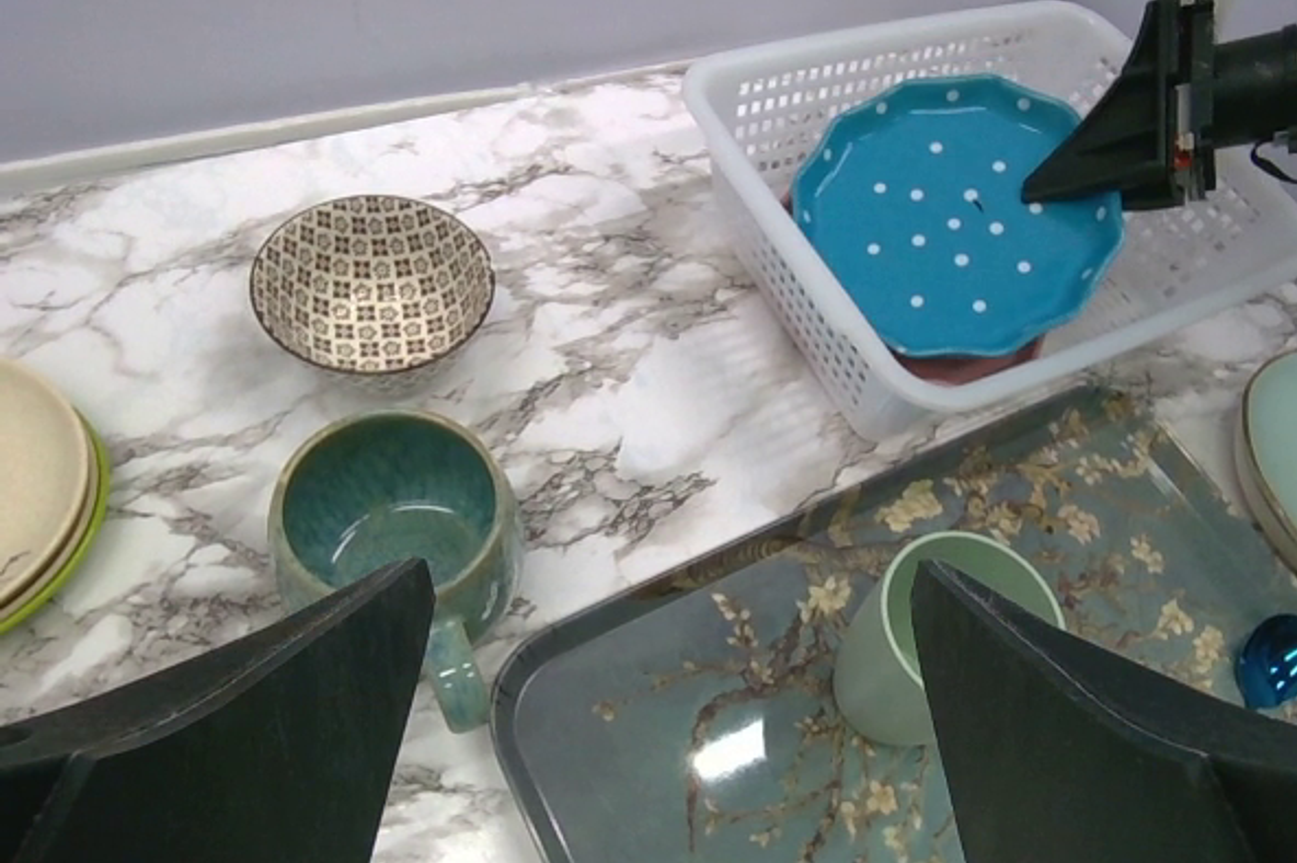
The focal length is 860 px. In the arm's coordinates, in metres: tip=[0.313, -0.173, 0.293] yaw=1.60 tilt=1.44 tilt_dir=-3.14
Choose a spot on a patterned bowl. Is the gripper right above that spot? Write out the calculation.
Patterned bowl: pixel (371, 283)
Spot straight below the gripper: (579, 841)
Offset right in the image ≈ -0.139 m
Offset up in the image ≈ 0.282 m
Image right, in the arm's axes = (cos(yaw), sin(yaw)) = (cos(1.60), sin(1.60)) = (-0.029, 1.000)
Image up, in the arm's axes = (-sin(yaw), cos(yaw)) = (-1.000, -0.029)
Move = offset right × image right + offset up × image up = -0.139 × (-0.029, 1.000) + 0.282 × (-1.000, -0.029) = (-0.278, -0.147) m
Target = tip + move = (0.313, -0.173) + (-0.278, -0.147) = (0.035, -0.320) m
Length of the move = √((-0.278)² + (-0.147)²) = 0.314 m
Lined up (within 0.02 m)? 0.314 ≥ 0.02, so no
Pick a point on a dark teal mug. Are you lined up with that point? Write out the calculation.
Dark teal mug: pixel (395, 513)
Spot straight below the gripper: (579, 841)
Offset right in the image ≈ -0.101 m
Offset up in the image ≈ 0.141 m
Image right, in the arm's axes = (cos(yaw), sin(yaw)) = (cos(1.60), sin(1.60)) = (-0.029, 1.000)
Image up, in the arm's axes = (-sin(yaw), cos(yaw)) = (-1.000, -0.029)
Move = offset right × image right + offset up × image up = -0.101 × (-0.029, 1.000) + 0.141 × (-1.000, -0.029) = (-0.138, -0.105) m
Target = tip + move = (0.313, -0.173) + (-0.138, -0.105) = (0.175, -0.278) m
Length of the move = √((-0.138)² + (-0.105)²) = 0.173 m
Lined up (within 0.02 m)? 0.173 ≥ 0.02, so no
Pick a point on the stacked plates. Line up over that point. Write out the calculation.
Stacked plates: pixel (31, 487)
Spot straight below the gripper: (579, 841)
Offset right in the image ≈ -0.262 m
Offset up in the image ≈ 0.140 m
Image right, in the arm's axes = (cos(yaw), sin(yaw)) = (cos(1.60), sin(1.60)) = (-0.029, 1.000)
Image up, in the arm's axes = (-sin(yaw), cos(yaw)) = (-1.000, -0.029)
Move = offset right × image right + offset up × image up = -0.262 × (-0.029, 1.000) + 0.140 × (-1.000, -0.029) = (-0.132, -0.266) m
Target = tip + move = (0.313, -0.173) + (-0.132, -0.266) = (0.181, -0.439) m
Length of the move = √((-0.132)² + (-0.266)²) = 0.297 m
Lined up already (within 0.02 m)? 0.297 ≥ 0.02, so no
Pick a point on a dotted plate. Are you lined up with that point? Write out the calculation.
Dotted plate: pixel (956, 213)
Spot straight below the gripper: (579, 841)
Offset right in the image ≈ 0.196 m
Offset up in the image ≈ 0.348 m
Image right, in the arm's axes = (cos(yaw), sin(yaw)) = (cos(1.60), sin(1.60)) = (-0.029, 1.000)
Image up, in the arm's axes = (-sin(yaw), cos(yaw)) = (-1.000, -0.029)
Move = offset right × image right + offset up × image up = 0.196 × (-0.029, 1.000) + 0.348 × (-1.000, -0.029) = (-0.354, 0.186) m
Target = tip + move = (0.313, -0.173) + (-0.354, 0.186) = (-0.041, 0.013) m
Length of the move = √((-0.354)² + 0.186²) = 0.400 m
Lined up (within 0.02 m)? 0.400 ≥ 0.02, so no
